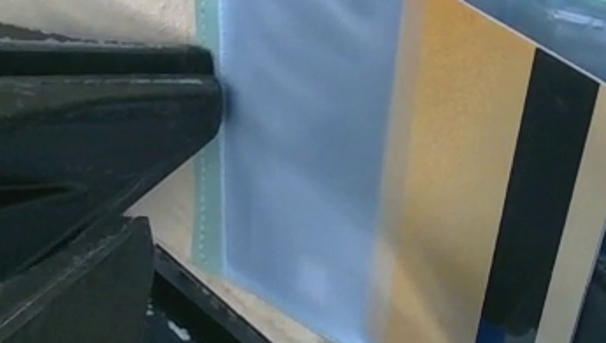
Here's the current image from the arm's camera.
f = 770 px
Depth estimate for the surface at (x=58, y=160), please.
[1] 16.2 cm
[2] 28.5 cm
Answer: 1
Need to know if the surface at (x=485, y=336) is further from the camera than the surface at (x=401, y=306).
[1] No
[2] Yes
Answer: 1
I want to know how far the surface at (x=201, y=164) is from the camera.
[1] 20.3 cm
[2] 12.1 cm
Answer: 1
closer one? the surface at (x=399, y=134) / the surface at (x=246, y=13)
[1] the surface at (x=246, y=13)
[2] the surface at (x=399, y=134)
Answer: 2
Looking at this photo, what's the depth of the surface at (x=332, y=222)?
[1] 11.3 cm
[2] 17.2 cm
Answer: 2
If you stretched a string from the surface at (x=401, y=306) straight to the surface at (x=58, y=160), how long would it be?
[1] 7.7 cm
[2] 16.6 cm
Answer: 1
